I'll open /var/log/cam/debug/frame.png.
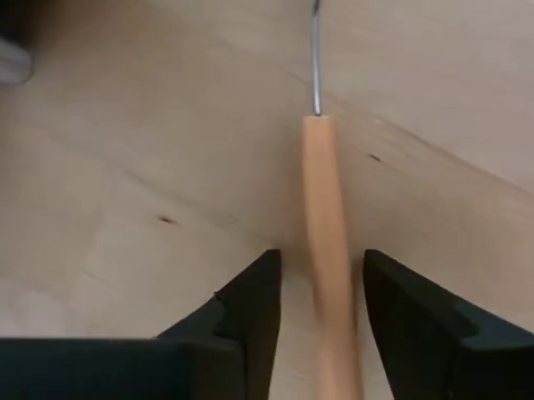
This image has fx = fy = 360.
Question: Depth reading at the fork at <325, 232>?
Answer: Around 9.4 centimeters.

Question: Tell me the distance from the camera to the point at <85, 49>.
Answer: Around 10.1 centimeters.

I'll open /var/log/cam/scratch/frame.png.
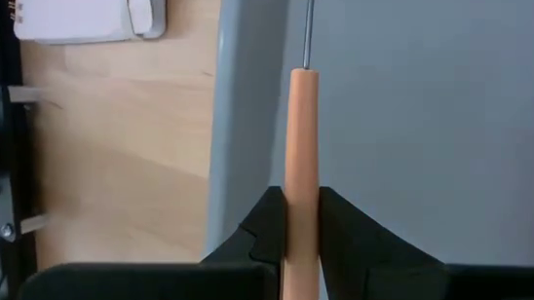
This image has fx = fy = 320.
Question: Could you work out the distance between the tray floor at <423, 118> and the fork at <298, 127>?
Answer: Around 5.1 centimeters.

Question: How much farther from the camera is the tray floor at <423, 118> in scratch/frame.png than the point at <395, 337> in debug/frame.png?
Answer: 3.9 centimeters.

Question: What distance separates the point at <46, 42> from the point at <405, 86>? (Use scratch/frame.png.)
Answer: Around 22.9 centimeters.

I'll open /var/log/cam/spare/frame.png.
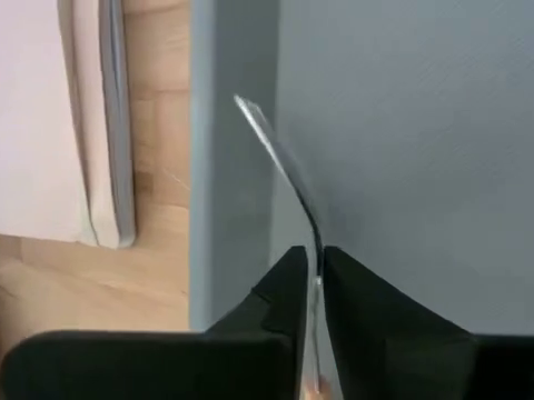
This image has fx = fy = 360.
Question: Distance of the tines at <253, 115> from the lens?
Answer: Around 12.0 centimeters.

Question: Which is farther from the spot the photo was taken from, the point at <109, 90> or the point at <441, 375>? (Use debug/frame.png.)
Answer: The point at <109, 90>.

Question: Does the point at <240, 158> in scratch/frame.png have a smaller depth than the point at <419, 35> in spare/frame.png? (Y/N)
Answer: N.

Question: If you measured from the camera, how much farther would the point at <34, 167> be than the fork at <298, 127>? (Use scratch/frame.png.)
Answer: Around 16.4 centimeters.

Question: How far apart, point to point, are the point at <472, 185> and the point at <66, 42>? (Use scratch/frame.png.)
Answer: Around 24.0 centimeters.

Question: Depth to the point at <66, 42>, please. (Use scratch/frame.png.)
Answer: Around 20.5 centimeters.

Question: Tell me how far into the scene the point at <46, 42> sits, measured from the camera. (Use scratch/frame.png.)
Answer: Around 21.4 centimeters.

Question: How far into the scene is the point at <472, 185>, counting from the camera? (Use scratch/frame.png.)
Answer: Around 11.0 centimeters.

